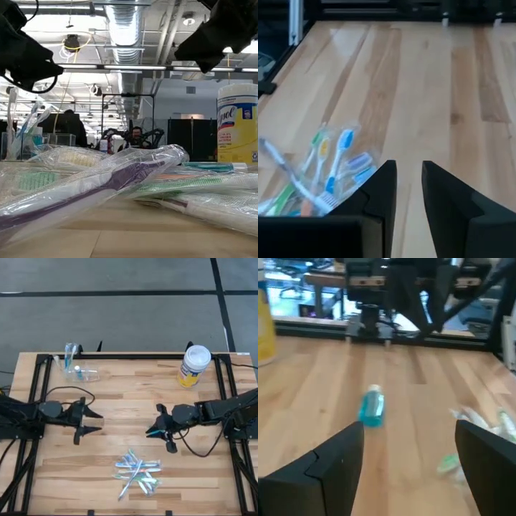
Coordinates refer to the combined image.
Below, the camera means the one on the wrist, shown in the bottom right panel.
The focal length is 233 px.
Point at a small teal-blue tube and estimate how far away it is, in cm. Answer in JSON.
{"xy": [373, 407], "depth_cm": 36.2}
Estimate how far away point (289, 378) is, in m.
0.45
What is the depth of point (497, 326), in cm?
63.6
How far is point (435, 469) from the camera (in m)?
0.29
